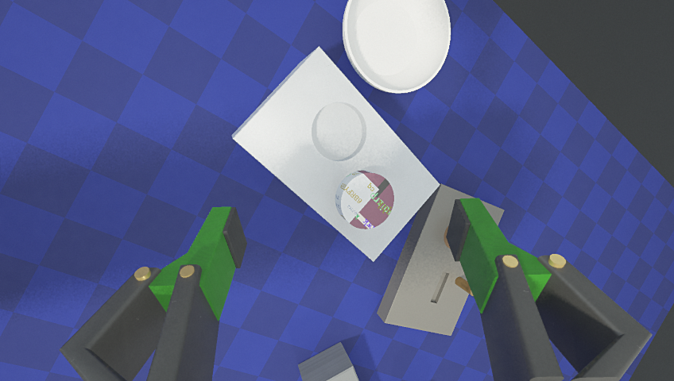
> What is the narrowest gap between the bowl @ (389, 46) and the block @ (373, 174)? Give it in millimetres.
21
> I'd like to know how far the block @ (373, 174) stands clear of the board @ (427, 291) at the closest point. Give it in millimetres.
31
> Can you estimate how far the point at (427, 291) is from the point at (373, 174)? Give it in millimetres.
167
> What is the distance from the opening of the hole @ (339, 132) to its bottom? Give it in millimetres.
9
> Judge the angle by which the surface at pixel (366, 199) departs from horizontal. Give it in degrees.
0
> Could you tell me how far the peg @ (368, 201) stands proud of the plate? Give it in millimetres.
13
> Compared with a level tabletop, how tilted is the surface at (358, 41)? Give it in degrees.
1
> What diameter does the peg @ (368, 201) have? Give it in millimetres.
41
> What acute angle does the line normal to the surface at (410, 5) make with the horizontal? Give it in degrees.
50
